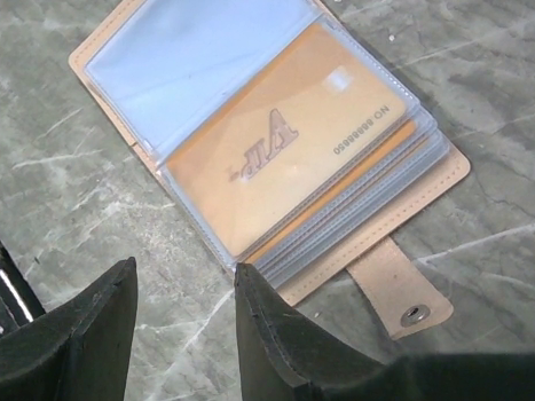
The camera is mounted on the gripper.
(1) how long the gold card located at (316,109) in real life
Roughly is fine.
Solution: Approximately 0.09 m
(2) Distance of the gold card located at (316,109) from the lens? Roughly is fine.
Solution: Approximately 0.19 m
